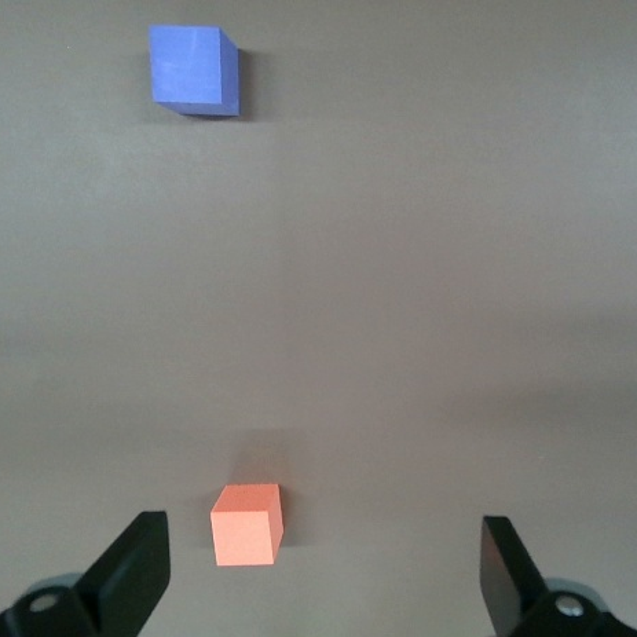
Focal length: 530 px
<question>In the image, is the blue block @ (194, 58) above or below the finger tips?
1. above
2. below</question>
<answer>1</answer>
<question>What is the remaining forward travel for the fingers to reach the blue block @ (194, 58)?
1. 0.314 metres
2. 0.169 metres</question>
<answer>1</answer>
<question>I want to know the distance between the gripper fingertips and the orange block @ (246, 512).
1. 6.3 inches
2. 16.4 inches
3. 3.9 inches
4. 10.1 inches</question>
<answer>2</answer>
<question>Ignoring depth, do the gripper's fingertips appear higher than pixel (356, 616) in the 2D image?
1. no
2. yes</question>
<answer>2</answer>
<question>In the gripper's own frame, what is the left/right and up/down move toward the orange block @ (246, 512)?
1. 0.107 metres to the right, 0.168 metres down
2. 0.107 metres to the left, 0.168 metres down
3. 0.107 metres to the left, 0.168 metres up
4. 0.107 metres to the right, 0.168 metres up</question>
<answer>2</answer>
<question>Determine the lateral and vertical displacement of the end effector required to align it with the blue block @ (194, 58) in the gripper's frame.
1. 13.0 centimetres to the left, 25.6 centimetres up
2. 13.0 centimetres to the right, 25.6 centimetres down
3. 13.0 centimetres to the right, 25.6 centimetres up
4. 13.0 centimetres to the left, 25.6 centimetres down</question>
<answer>1</answer>
